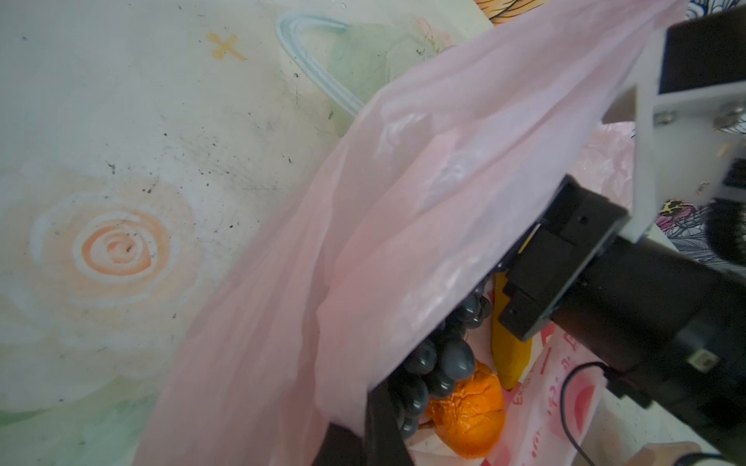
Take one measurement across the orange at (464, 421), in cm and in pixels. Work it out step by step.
Actual size ≈ 4.3 cm
Edge pixels: (442, 440), (501, 391)
Size in the image = √((501 - 442)² + (440 - 391)²) = 77 px
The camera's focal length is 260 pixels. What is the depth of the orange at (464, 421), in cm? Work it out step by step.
Depth = focal length · actual size / size in the image = 260 · 4.3 / 77 = 14.5 cm
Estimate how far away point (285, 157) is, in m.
0.179
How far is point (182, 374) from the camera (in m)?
0.125
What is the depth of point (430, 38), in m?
0.300
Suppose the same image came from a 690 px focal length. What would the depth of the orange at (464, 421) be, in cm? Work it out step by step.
Depth = focal length · actual size / size in the image = 690 · 4.3 / 77 = 38.5 cm
